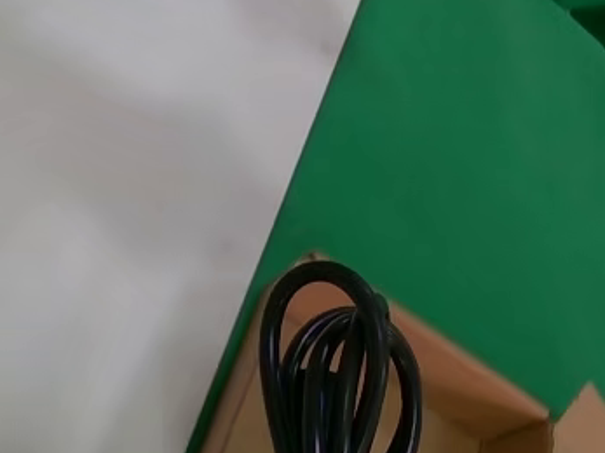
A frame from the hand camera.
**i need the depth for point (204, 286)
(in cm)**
35.6 cm

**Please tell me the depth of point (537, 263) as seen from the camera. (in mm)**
544 mm

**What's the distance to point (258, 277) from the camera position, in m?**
0.379 m

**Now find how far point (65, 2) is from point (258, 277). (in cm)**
19.0 cm

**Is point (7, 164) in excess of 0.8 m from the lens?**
No

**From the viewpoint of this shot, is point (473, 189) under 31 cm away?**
No

